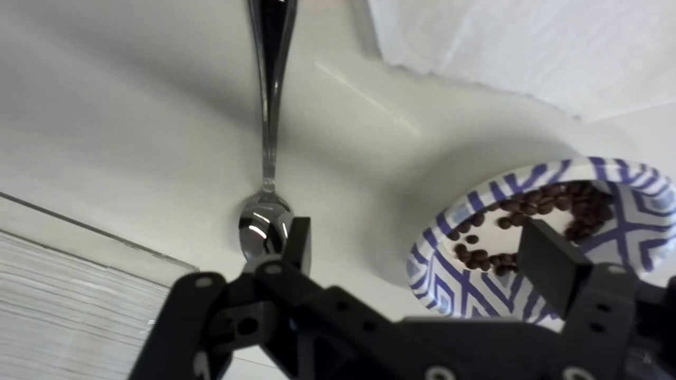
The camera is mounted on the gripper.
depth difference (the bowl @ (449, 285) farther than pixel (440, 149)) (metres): 0.058
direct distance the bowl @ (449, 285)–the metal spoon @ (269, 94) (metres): 0.175
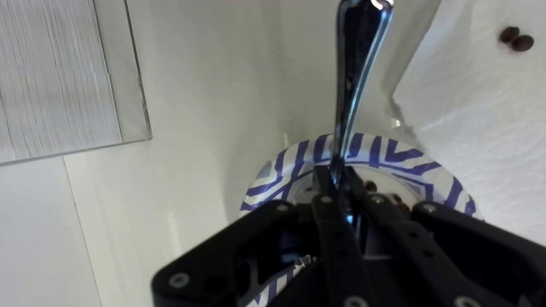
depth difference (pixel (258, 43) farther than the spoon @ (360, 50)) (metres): 0.097
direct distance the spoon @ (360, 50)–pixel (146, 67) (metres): 0.194
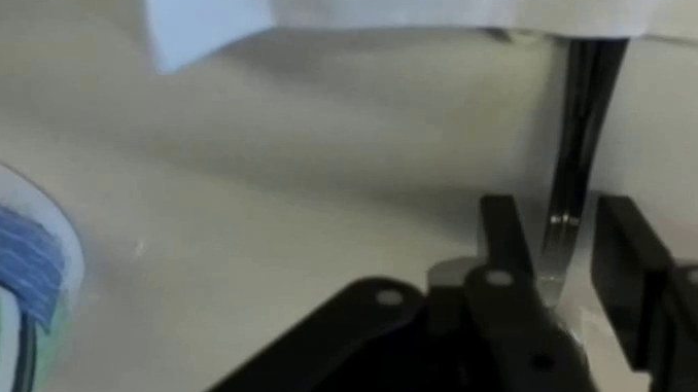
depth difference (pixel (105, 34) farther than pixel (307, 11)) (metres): 0.021
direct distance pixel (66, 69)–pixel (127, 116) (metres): 0.015
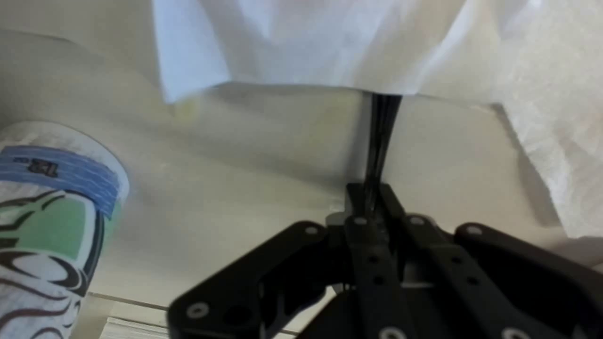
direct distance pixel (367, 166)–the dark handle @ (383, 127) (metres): 0.022
